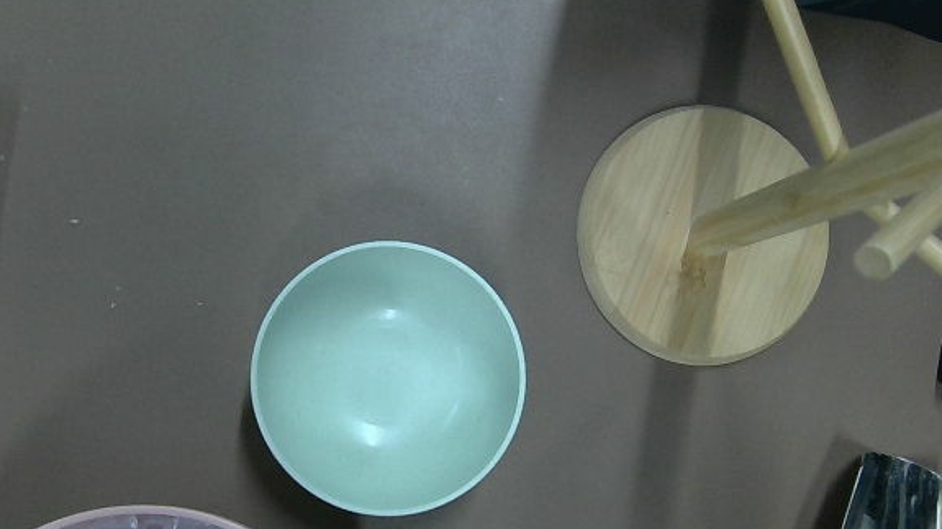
### Is the pale green bowl's width under 0.33 metres? Return a boolean.
True

